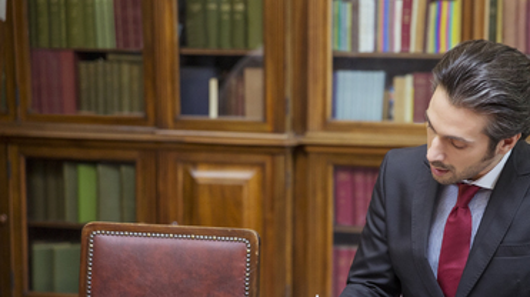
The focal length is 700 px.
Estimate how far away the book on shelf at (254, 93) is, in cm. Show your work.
Edge pixels: (253, 67), (253, 119)
True size ≈ 23.6 cm
Size in the image = 119 - 67 = 52 px
Depth = focal length × true size / size in the image = 700 × 23.6 / 52 = 317.7 cm
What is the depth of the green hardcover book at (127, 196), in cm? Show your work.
Edge pixels: (127, 164), (128, 222)
True size ≈ 27.2 cm
Size in the image = √((128 - 127)² + (222 - 164)²) = 58 px
Depth = focal length × true size / size in the image = 700 × 27.2 / 58 = 328.3 cm
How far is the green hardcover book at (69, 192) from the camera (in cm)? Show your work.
Edge pixels: (70, 162), (71, 222)
True size ≈ 29.1 cm
Size in the image = √((71 - 70)² + (222 - 162)²) = 60 px
Depth = focal length × true size / size in the image = 700 × 29.1 / 60 = 339.5 cm
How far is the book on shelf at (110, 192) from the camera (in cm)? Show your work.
Edge pixels: (108, 164), (110, 221)
True size ≈ 27.0 cm
Size in the image = √((110 - 108)² + (221 - 164)²) = 57 px
Depth = focal length × true size / size in the image = 700 × 27.0 / 57 = 331.6 cm
